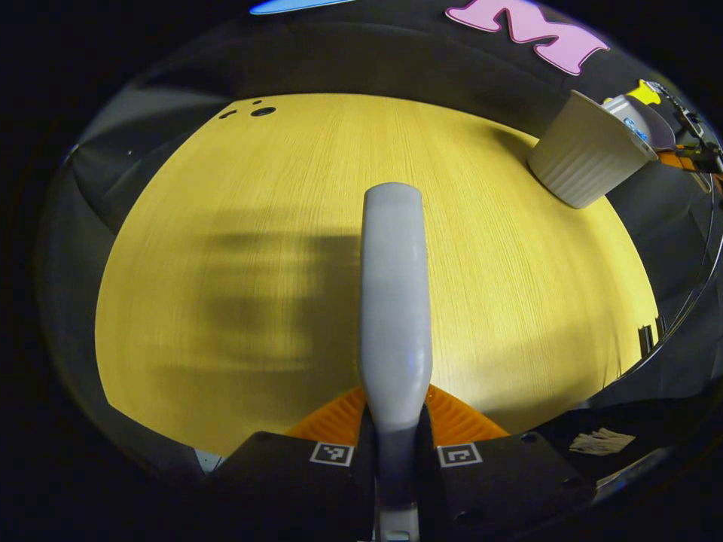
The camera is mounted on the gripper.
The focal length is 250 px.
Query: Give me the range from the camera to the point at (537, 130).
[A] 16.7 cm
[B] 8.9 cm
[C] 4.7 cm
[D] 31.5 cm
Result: D
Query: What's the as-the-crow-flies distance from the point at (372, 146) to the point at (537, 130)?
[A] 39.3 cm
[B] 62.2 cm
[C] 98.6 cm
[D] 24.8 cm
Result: A
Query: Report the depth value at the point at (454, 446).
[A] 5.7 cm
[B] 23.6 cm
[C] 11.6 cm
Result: A
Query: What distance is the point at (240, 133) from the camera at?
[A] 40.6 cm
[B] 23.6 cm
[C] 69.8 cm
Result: B
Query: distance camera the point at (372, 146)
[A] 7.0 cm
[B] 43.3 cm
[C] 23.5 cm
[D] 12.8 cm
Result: C
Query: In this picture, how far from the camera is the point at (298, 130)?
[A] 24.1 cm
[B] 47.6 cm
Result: A
